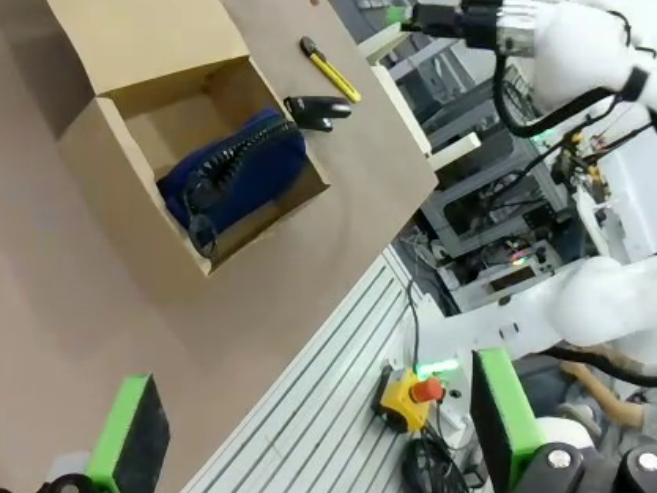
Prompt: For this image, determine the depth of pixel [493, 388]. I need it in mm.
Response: about 123 mm

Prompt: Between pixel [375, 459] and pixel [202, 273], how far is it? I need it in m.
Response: about 0.544 m

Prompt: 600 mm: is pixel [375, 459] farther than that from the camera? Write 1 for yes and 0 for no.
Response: 1

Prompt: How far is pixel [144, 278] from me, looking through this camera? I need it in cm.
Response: about 50.6 cm

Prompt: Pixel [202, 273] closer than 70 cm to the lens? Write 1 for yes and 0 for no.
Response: 1

